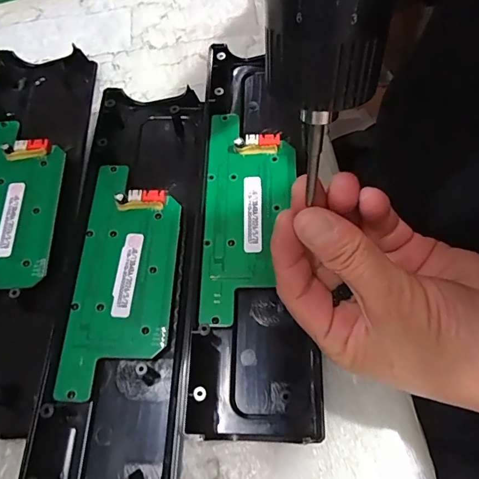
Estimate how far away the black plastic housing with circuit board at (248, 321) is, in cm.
25.1
